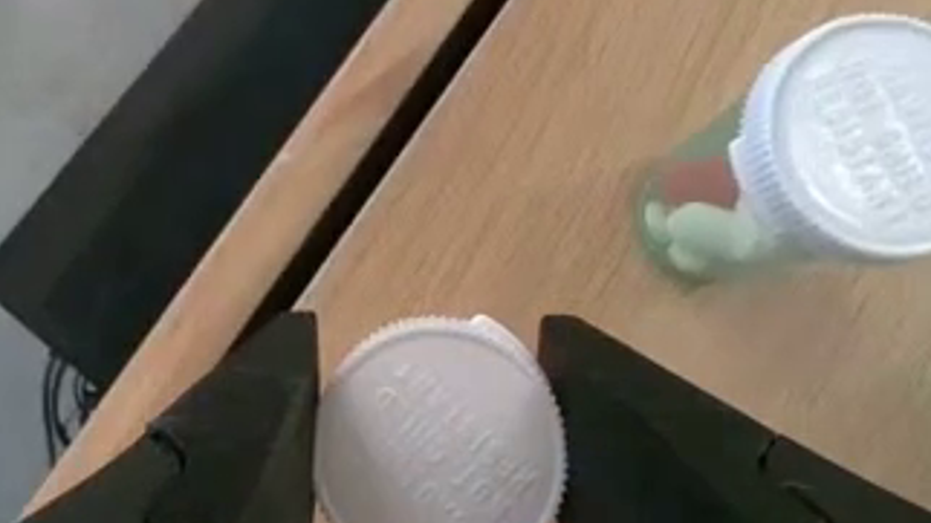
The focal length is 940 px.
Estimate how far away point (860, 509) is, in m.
0.063
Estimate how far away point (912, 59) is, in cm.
9.6
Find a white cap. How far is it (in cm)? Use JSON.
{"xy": [877, 145], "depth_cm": 9.4}
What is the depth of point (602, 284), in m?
0.153
